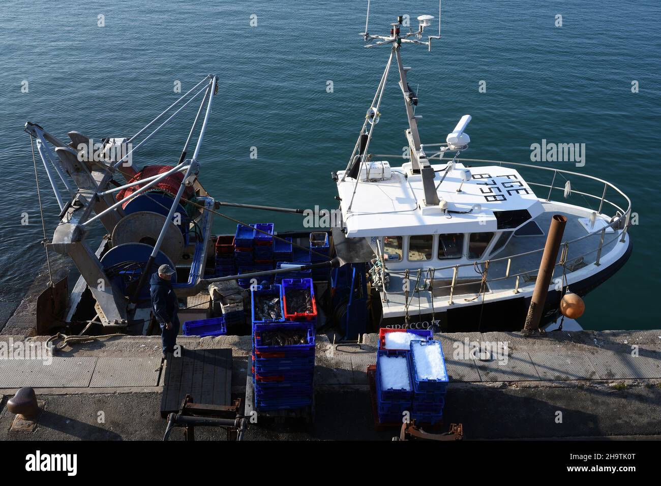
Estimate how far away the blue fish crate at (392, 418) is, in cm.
788.3
